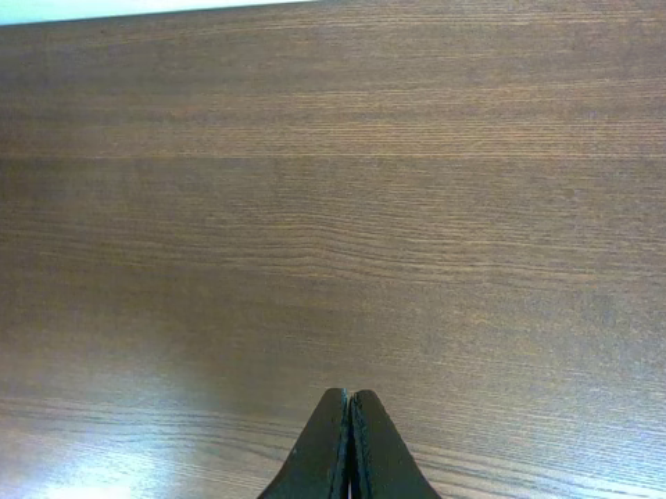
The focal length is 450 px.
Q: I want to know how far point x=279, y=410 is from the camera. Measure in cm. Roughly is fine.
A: 39
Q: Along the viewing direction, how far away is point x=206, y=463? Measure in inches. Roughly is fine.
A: 16
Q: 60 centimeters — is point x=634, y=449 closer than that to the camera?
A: yep
